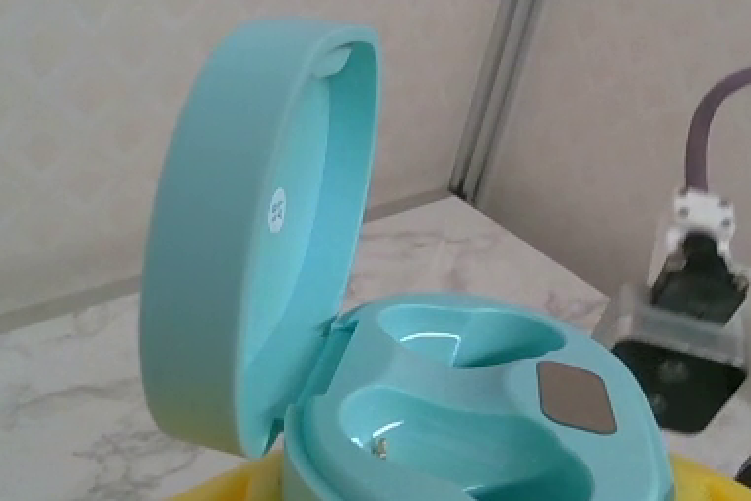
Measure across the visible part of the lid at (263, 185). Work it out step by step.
Actual size ≈ 4.2 cm
Edges: (206, 444), (300, 20)
Size in pixels = √((300 − 206)² + (444 − 20)²) = 434 px
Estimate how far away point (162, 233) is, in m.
0.065
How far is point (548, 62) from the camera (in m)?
0.866
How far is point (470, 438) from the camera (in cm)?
7.9
